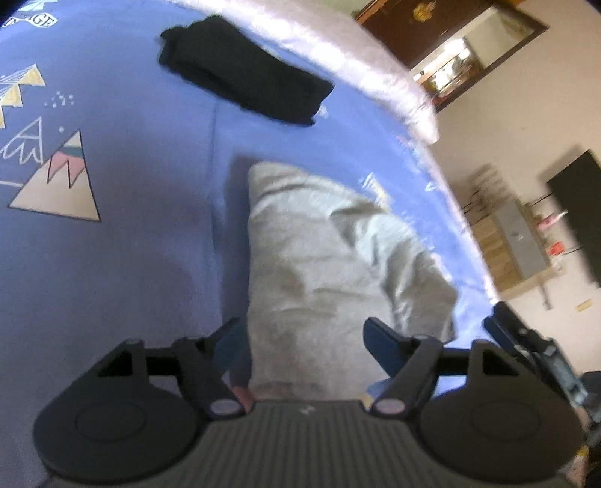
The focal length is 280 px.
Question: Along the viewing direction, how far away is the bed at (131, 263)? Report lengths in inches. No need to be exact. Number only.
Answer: 7

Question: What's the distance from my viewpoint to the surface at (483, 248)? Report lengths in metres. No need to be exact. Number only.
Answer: 1.20

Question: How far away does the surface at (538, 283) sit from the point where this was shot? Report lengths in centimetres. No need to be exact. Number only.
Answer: 115

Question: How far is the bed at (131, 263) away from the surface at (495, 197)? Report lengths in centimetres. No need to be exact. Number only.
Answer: 187

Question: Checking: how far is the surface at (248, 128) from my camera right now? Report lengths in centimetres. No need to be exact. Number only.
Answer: 33

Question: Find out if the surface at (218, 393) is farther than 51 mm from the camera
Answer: yes

